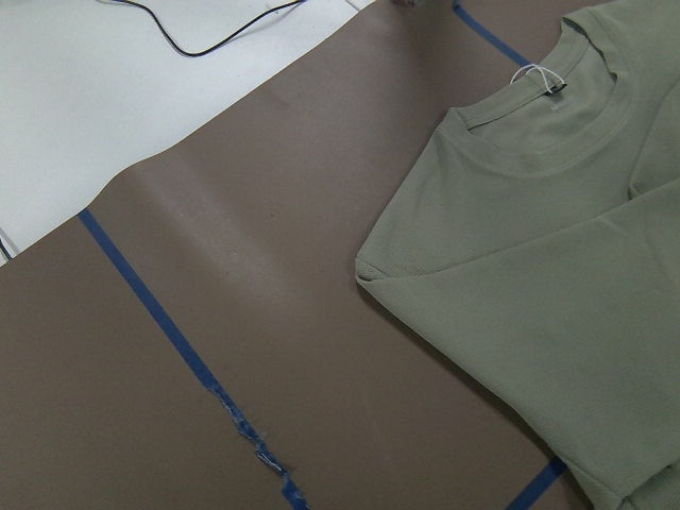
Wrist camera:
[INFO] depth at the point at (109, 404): 37 cm.
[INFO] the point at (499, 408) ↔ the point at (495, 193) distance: 18 cm.
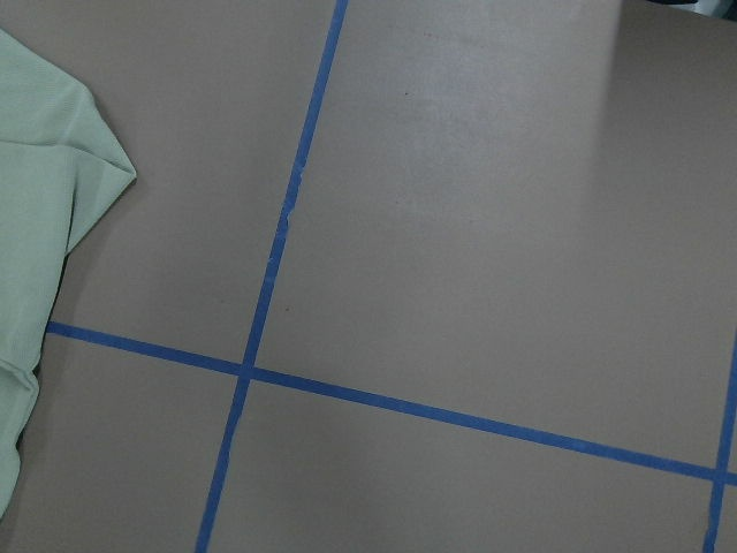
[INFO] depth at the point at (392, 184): 46 cm.
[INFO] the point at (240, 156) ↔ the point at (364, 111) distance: 11 cm.
